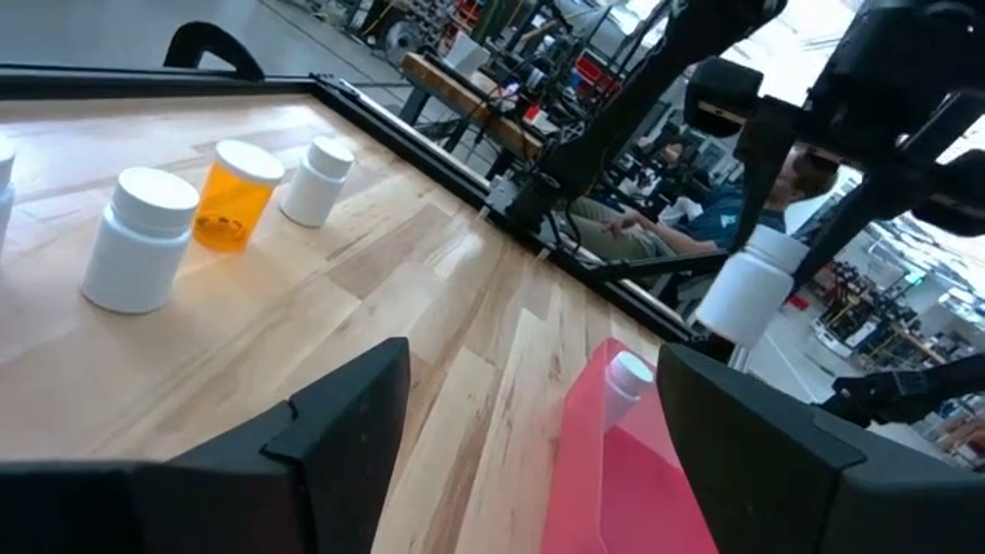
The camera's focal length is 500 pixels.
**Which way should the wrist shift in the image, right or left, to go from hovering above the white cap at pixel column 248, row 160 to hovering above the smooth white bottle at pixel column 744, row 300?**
right

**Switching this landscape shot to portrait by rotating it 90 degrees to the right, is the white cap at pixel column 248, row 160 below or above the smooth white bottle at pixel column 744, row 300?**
above

